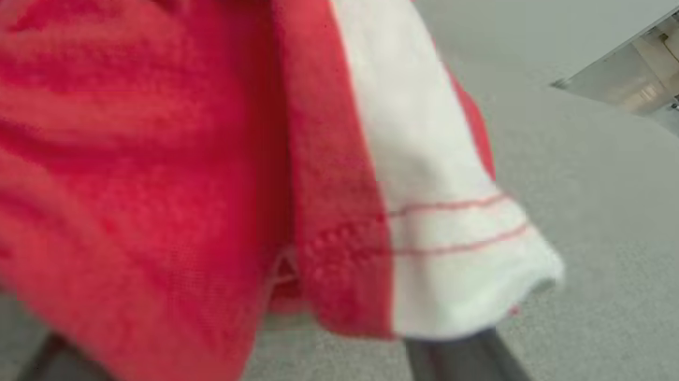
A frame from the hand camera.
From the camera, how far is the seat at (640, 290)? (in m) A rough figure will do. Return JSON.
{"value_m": 0.32}
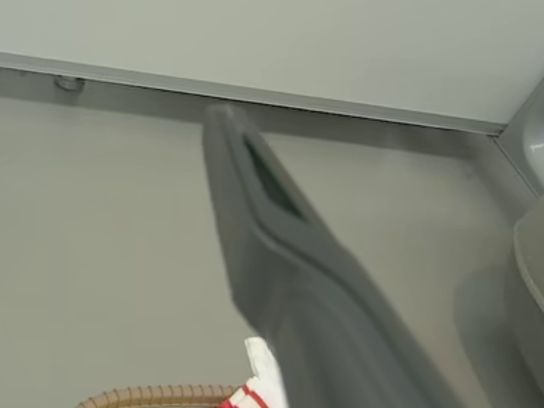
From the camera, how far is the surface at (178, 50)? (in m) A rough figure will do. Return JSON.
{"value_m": 0.75}
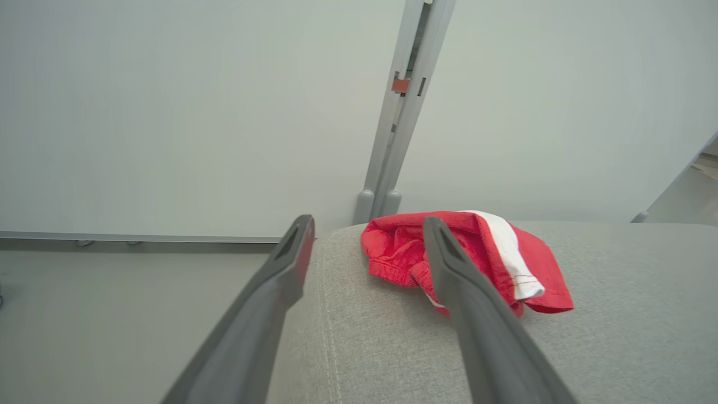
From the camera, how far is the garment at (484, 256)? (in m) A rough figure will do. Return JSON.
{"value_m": 0.24}
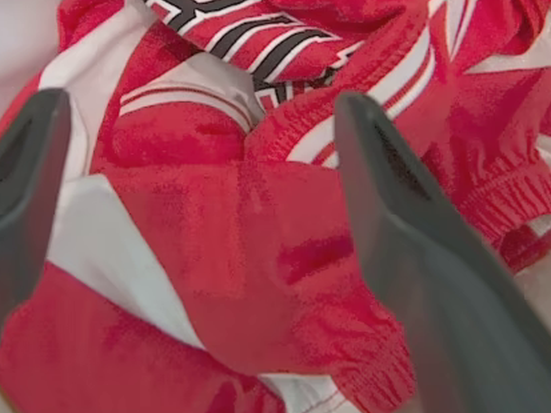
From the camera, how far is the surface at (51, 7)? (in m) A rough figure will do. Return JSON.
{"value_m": 0.24}
